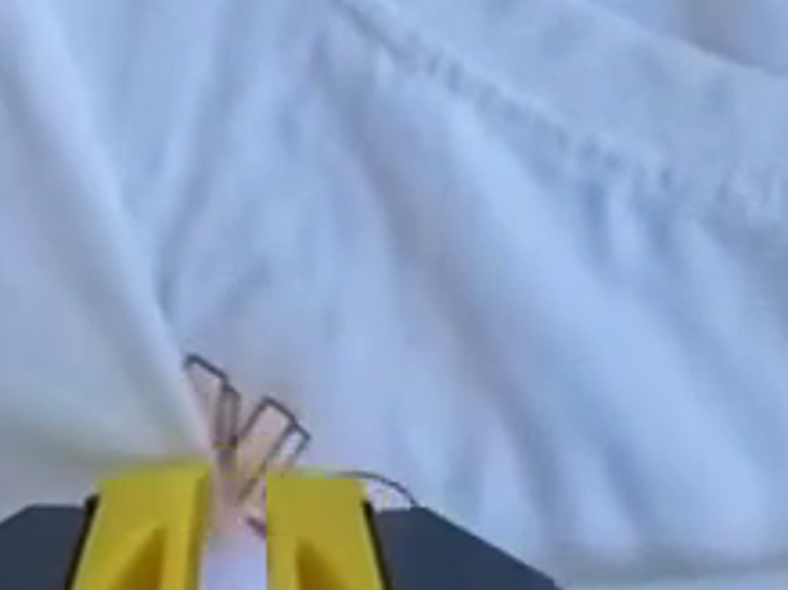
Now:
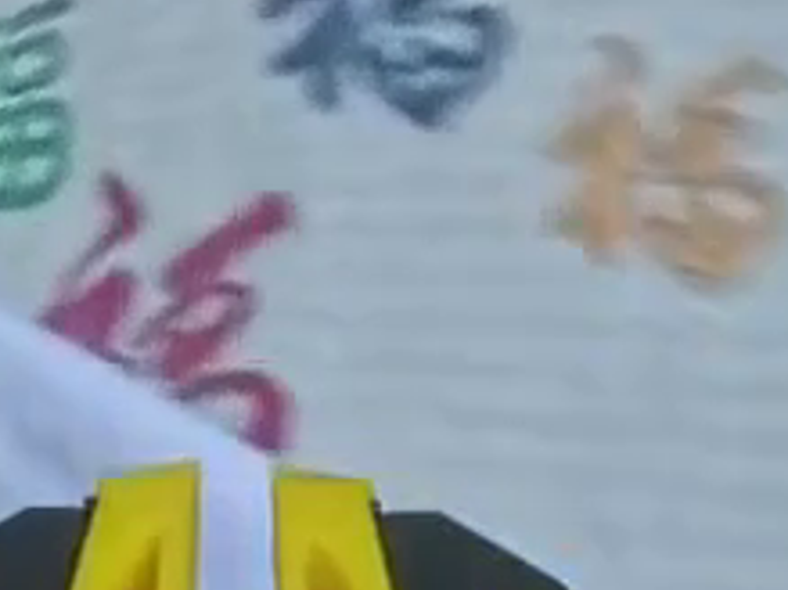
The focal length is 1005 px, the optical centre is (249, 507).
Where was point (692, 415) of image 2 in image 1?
out of view
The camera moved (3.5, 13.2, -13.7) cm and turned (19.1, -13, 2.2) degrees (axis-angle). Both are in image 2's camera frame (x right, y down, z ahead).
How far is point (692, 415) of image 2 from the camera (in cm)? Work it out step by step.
In image 1: out of view, so can't triangulate
Estimated depth ≈ 25.0 cm
